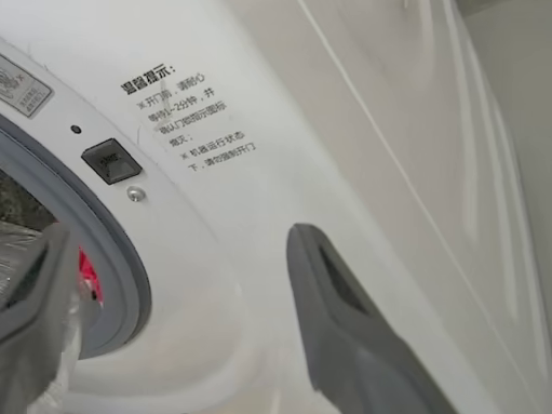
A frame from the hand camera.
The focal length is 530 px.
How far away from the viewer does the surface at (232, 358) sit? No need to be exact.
approx. 36 cm

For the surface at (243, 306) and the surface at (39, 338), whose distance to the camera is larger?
the surface at (243, 306)

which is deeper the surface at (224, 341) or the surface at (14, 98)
the surface at (224, 341)

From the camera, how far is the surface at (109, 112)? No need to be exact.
approx. 19 cm

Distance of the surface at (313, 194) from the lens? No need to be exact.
approx. 21 cm

